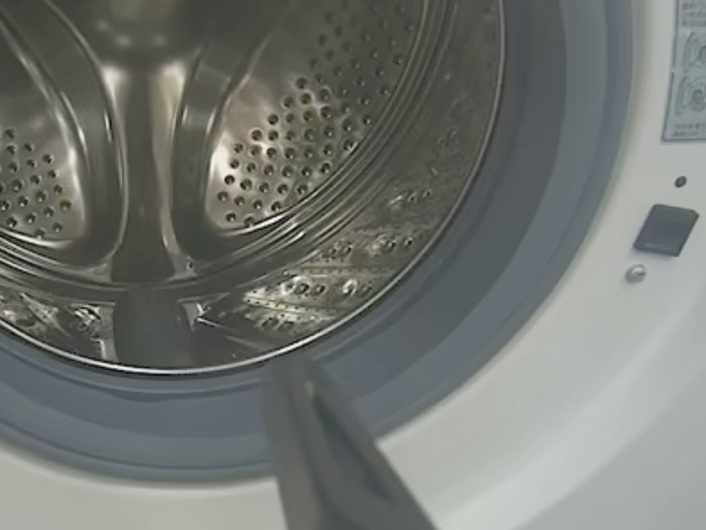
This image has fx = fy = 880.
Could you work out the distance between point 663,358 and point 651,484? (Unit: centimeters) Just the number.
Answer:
6.6
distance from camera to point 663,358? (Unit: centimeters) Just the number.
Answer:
44.1
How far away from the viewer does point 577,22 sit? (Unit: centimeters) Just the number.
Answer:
34.7
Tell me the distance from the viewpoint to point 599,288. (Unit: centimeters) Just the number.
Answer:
41.9
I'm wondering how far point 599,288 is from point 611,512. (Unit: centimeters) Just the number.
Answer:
12.0
